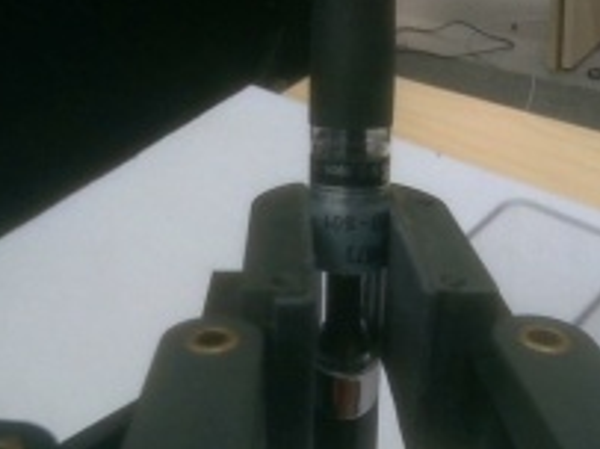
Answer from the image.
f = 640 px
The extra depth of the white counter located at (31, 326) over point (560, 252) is 16 cm.
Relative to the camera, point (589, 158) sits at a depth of 43 cm.
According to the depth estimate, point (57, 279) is 40 cm from the camera.
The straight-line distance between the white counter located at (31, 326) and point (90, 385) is 7 cm.
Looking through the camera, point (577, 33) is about 171 cm away.
